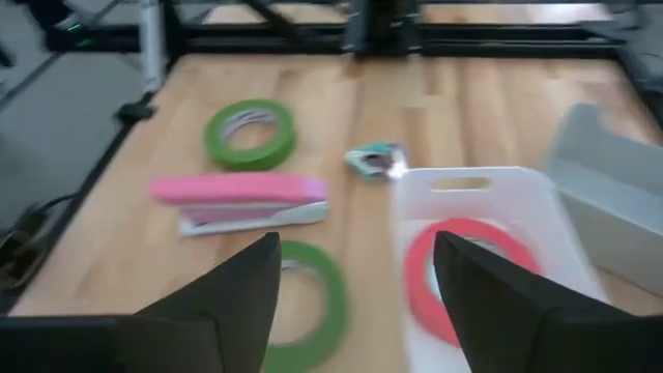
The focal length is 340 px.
> Does the pink stapler come before or after the image centre in a left-to-right scan?
1) before 2) after
1) before
> If a detector's box slid from the red tape roll at column 429, row 311 onto the pink stapler by mistake, did it slide left or right?
1) right 2) left
2) left
> Starting at the red tape roll at column 429, row 311 and applying the offset to the green tape roll at column 261, row 159 twice, on which side of the green tape roll at column 261, row 159 do you land, right or left?
1) right 2) left
2) left
